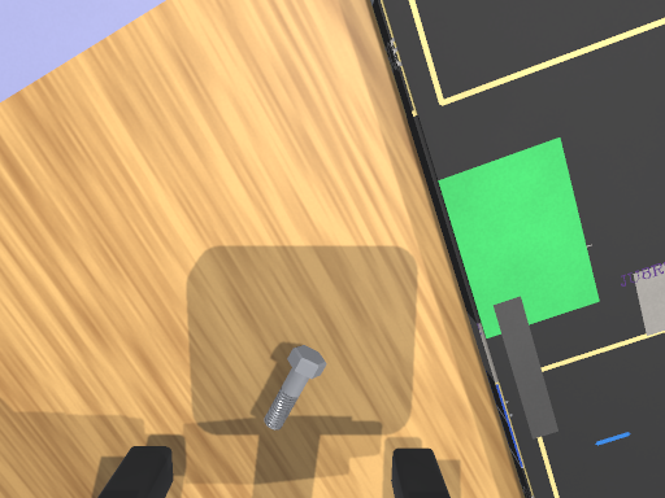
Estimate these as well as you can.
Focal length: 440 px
lateral gap from the fingertips to the bolt: Right by 0.5 centimeters.
required lateral move for the surface at 38,258: Left.
depth to the bolt: 12.2 centimeters.
